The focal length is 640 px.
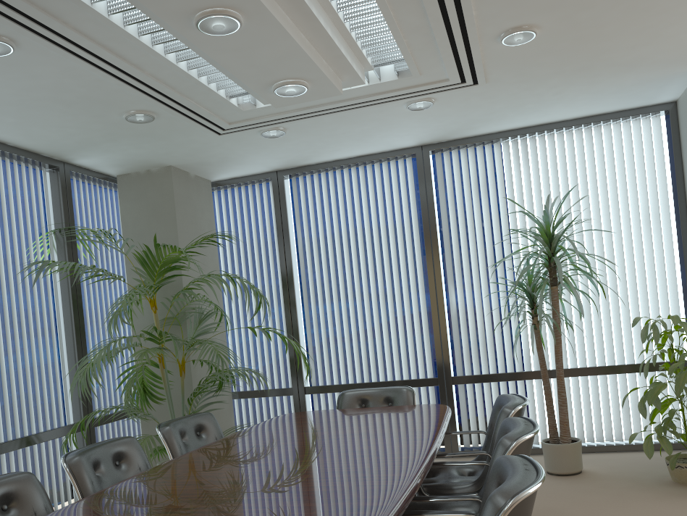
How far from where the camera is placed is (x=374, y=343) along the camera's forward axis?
649 cm

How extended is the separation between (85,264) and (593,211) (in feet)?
15.5

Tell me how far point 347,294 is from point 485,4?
3.54 metres

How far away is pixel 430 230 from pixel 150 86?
3.07m

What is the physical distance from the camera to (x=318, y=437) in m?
3.70

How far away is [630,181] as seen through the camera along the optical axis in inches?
233

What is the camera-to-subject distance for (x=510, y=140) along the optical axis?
6259 millimetres

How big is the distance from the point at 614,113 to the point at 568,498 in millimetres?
3423

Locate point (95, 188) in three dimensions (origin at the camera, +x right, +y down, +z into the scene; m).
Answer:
(-2.40, -0.66, 6.26)

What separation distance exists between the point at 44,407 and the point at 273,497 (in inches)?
137

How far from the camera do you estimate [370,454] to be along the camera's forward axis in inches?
122

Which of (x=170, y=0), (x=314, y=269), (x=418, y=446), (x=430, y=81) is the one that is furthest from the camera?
(x=314, y=269)

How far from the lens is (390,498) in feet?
7.52

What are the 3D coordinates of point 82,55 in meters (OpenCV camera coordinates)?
(-1.44, -1.11, 3.65)

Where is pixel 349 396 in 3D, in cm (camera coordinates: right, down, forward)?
(5, 112, 507)

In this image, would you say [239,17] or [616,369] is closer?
[239,17]

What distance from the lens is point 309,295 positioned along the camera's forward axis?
22.0 ft

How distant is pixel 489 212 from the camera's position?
627cm

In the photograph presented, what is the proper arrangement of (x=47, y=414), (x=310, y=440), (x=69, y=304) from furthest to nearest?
(x=69, y=304)
(x=47, y=414)
(x=310, y=440)

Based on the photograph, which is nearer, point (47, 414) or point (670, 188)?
point (47, 414)

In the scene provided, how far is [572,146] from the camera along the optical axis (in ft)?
19.8

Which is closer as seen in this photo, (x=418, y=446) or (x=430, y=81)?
(x=418, y=446)

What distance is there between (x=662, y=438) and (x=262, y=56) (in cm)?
374
